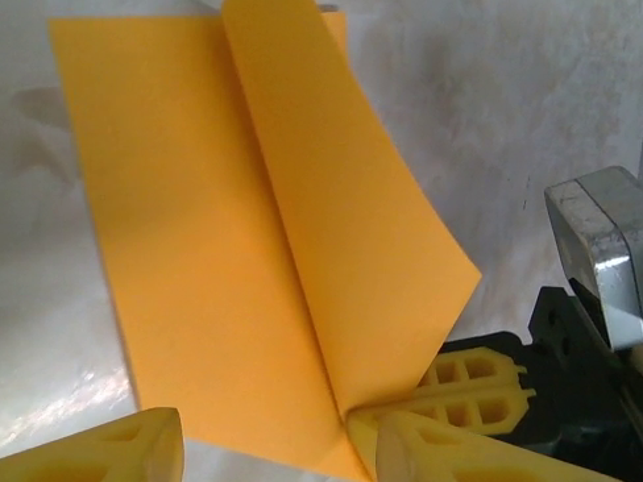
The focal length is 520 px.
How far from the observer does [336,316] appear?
0.160 metres

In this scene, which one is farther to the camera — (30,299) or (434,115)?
(434,115)

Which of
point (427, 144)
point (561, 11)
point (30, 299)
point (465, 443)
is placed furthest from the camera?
point (561, 11)

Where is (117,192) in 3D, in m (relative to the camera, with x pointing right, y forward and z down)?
(-0.048, 0.119, -0.011)

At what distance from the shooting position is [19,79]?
9.9cm

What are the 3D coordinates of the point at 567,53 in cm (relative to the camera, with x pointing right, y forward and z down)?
(15.8, 34.8, -12.1)

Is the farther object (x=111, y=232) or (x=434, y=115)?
(x=434, y=115)

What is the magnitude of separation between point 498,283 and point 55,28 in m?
0.270

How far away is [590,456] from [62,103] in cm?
18.1

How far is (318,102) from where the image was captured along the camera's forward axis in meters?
0.125

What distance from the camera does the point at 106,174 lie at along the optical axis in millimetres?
116

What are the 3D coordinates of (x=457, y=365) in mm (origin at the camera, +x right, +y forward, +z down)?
(49, 193, 45)

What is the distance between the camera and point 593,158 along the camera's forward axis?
1.410 ft

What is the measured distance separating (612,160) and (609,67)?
0.085 m

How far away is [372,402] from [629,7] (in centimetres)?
43.4

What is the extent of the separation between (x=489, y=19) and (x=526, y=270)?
0.163m

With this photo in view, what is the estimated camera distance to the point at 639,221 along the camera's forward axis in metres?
0.141

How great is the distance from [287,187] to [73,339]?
67mm

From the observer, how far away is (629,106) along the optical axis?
499mm

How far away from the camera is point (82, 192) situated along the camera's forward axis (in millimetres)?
112

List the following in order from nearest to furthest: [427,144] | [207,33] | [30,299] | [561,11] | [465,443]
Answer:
1. [465,443]
2. [30,299]
3. [207,33]
4. [427,144]
5. [561,11]

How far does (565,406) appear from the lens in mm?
170

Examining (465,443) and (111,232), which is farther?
(111,232)
